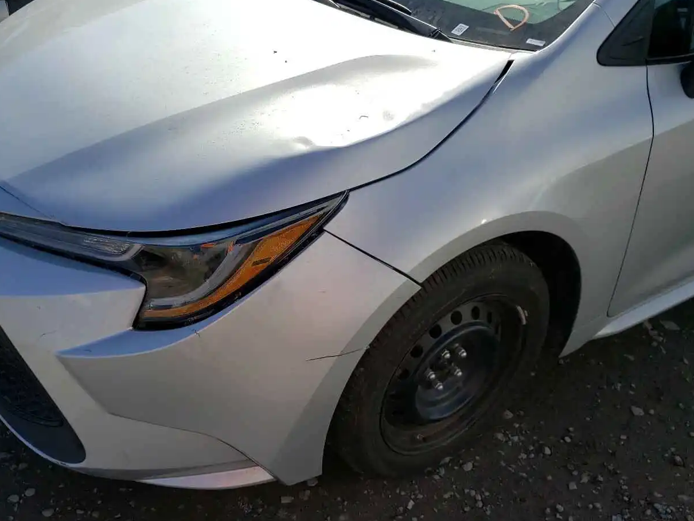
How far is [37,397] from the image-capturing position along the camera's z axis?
1.75 metres

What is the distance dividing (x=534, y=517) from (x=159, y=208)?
1.40 meters

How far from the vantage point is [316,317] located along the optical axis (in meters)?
1.65

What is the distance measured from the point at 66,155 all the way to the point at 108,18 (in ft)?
2.42

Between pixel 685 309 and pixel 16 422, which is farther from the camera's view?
pixel 685 309

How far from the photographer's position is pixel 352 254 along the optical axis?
1654 mm

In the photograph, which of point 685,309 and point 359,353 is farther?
point 685,309

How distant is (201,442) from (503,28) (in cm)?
132

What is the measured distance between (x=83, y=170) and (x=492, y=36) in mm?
1111

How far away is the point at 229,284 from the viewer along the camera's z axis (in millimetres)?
1597

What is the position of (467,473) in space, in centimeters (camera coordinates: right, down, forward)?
(37, 65, 229)

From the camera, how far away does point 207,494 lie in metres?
2.15

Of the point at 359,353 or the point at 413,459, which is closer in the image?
the point at 359,353

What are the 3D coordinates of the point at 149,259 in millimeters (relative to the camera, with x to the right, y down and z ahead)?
(-426, -2, 1597)

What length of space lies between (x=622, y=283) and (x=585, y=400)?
1.63ft

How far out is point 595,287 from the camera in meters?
2.22

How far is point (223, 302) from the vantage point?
5.24 feet

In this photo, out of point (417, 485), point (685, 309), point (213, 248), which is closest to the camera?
point (213, 248)

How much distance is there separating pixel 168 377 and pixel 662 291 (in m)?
1.68

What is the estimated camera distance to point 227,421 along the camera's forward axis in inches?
67.1

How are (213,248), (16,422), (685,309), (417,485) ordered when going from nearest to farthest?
1. (213,248)
2. (16,422)
3. (417,485)
4. (685,309)

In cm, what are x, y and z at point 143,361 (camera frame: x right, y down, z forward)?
(-43, 21, 157)

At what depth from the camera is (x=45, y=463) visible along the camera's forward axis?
7.23ft
